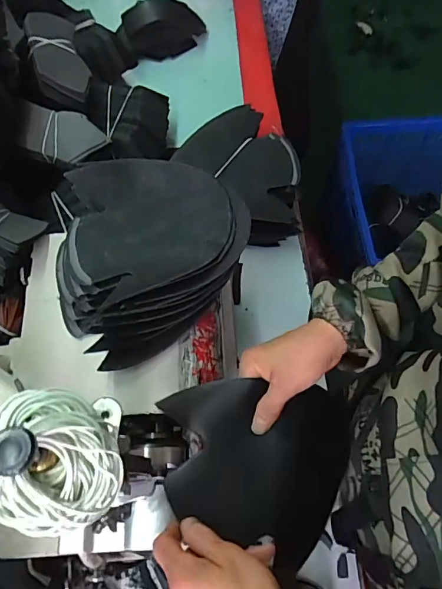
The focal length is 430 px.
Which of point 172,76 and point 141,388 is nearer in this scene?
point 141,388

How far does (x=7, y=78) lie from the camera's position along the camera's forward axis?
56.3cm

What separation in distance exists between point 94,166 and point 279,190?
27.5 cm

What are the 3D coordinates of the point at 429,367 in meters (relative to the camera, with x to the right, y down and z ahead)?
(0.169, 0.060, 0.352)

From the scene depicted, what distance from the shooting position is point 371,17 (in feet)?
6.40

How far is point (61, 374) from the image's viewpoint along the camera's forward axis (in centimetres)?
46.1

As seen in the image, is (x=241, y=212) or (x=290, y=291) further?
(x=290, y=291)

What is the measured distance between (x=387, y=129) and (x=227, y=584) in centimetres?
124.8

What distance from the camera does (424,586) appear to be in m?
0.29

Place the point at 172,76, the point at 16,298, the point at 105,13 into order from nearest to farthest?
the point at 16,298, the point at 172,76, the point at 105,13

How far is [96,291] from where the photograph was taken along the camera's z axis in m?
0.44

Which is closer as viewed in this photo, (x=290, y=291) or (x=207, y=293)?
(x=207, y=293)

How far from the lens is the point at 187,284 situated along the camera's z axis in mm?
427

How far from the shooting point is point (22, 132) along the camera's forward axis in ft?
1.94

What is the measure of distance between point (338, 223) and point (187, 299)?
1041 mm

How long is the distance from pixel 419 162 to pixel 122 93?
1.03 m

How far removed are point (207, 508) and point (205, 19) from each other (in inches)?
33.40

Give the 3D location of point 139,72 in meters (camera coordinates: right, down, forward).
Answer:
(-0.150, -0.413, 0.804)

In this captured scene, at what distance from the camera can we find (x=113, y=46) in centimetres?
75.4

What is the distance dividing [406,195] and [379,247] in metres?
0.19

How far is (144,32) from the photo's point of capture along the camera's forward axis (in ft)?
2.64

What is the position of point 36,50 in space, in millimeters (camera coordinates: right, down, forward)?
(-262, -347, 615)

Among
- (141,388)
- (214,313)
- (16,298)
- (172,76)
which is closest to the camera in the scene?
(141,388)
